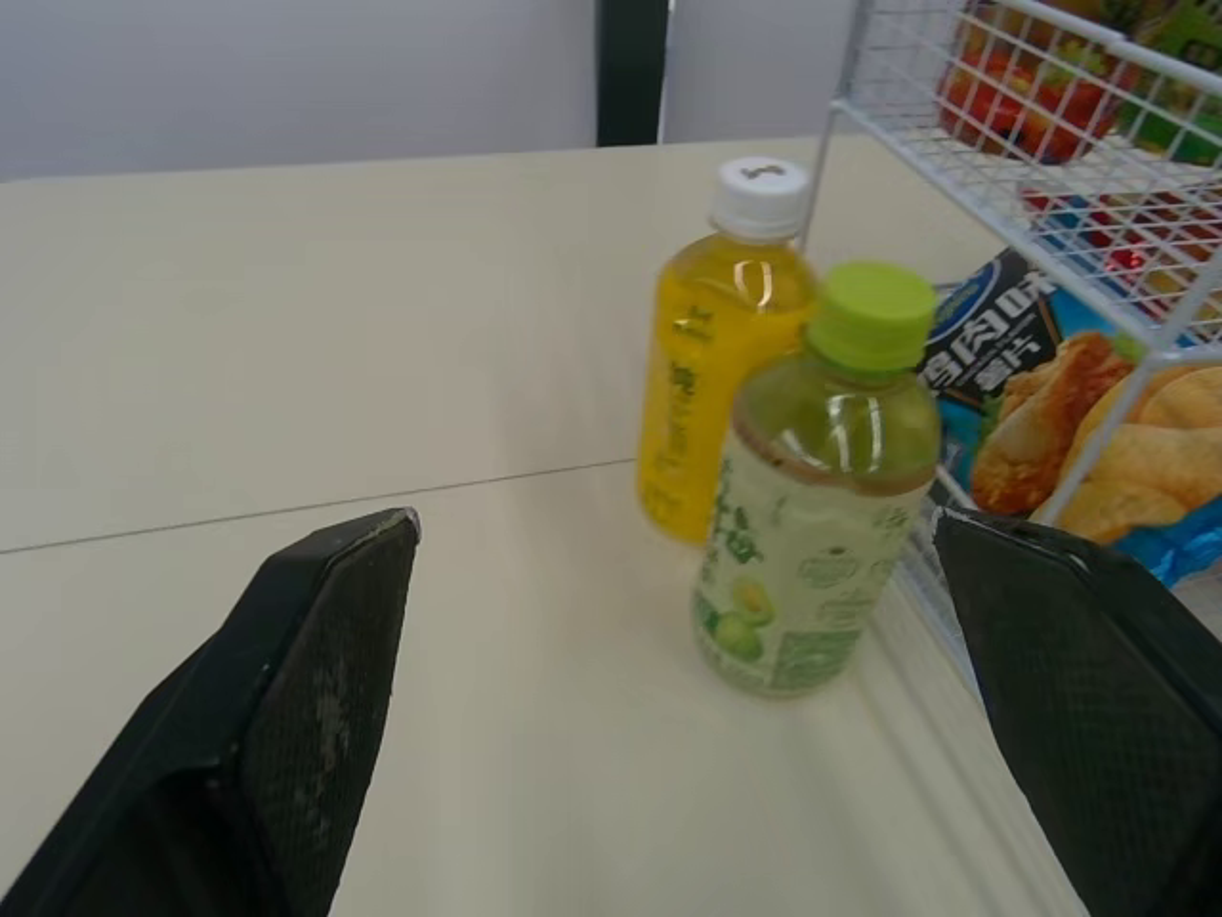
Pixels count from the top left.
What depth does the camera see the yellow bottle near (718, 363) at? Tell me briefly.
The camera is 26.4 cm from the yellow bottle near (718, 363).

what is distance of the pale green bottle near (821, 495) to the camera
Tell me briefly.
I'd say 20.9 cm.

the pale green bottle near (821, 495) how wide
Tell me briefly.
Probably around 5.8 cm.

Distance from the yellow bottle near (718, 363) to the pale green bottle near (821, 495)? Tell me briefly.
They're about 7.3 cm apart.

